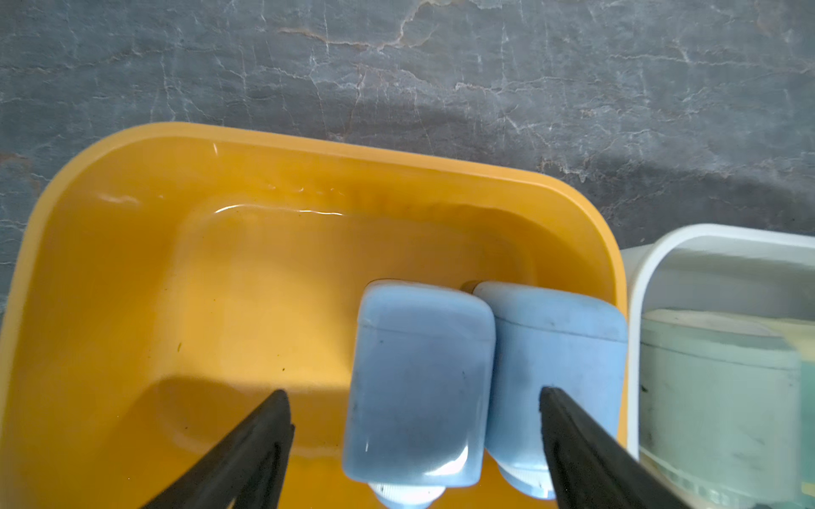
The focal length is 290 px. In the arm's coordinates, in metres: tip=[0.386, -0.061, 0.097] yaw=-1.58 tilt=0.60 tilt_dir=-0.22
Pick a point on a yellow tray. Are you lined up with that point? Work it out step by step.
Yellow tray: at (265, 144)
Spot straight below the gripper: (409, 403)
Error right in the image ≈ -0.057 m
Error up in the image ≈ 0.090 m
Image right, in the arm's axes = (cos(yaw), sin(yaw)) = (cos(-1.58), sin(-1.58)) = (-0.009, -1.000)
Image up, in the arm's axes = (-sin(yaw), cos(yaw)) = (1.000, -0.009)
Move = error right * image right + error up * image up = -0.057 * (-0.009, -1.000) + 0.090 * (1.000, -0.009) = (0.091, 0.056) m
Target = tip + move = (0.386, -0.061) + (0.091, 0.056) = (0.477, -0.005) m
Distance to move = sqrt(0.091^2 + 0.056^2) = 0.107 m
Lined up (within 0.02 m)? 0.107 >= 0.02, so no
